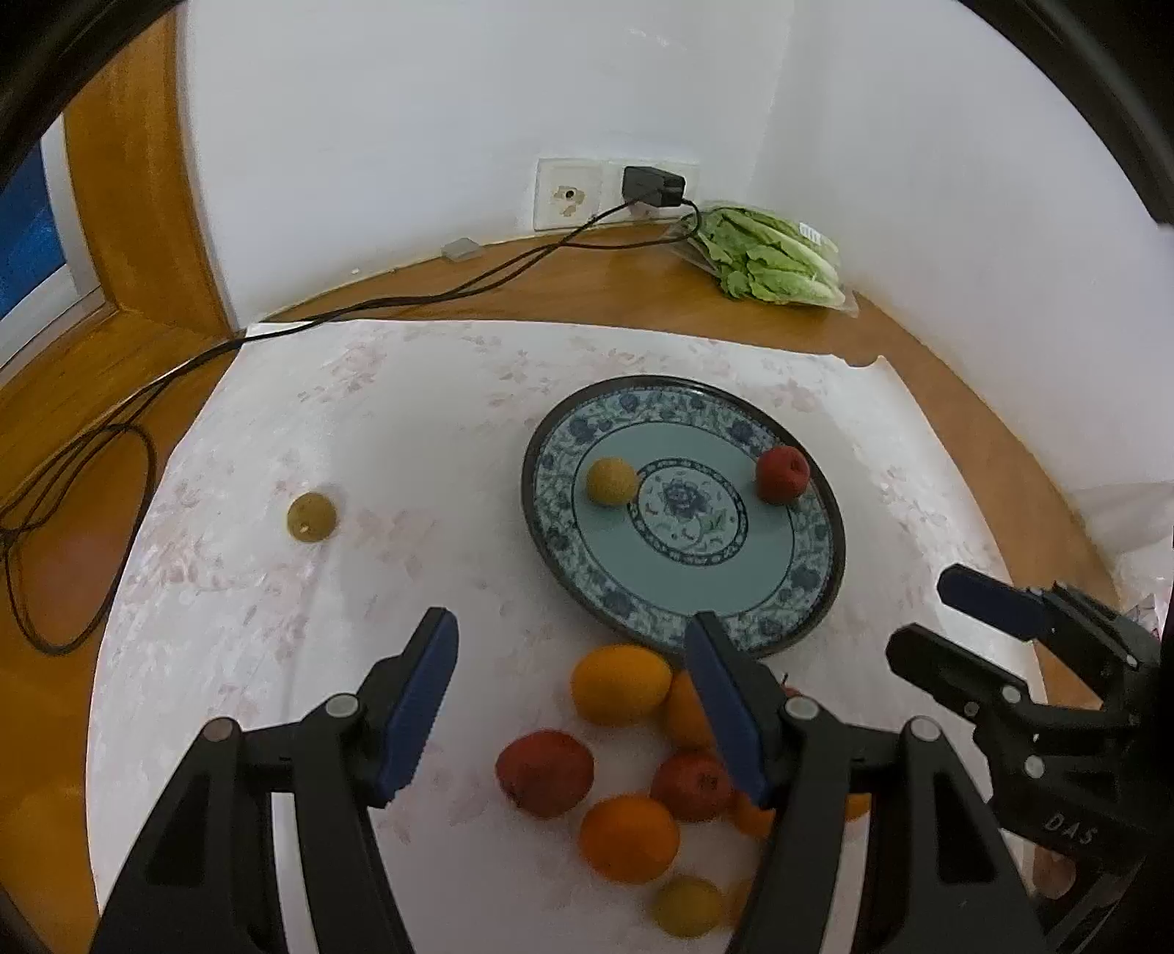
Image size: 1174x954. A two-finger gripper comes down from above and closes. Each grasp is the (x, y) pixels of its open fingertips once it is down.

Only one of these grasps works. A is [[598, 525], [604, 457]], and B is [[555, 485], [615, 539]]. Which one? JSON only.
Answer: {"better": "A", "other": "misses"}

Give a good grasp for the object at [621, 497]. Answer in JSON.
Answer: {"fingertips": [[580, 467], [641, 515]]}

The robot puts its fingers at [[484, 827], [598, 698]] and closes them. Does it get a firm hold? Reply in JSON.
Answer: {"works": false, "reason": "blocked"}

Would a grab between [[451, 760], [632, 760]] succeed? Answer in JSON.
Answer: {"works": true}

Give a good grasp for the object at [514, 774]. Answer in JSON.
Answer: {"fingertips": [[529, 715], [536, 836]]}

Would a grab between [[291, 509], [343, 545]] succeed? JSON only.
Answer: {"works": true}

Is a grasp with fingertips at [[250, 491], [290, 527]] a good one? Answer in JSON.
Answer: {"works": false, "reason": "finger_hits_object"}

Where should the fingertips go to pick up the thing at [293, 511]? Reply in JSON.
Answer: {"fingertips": [[260, 559], [373, 495]]}

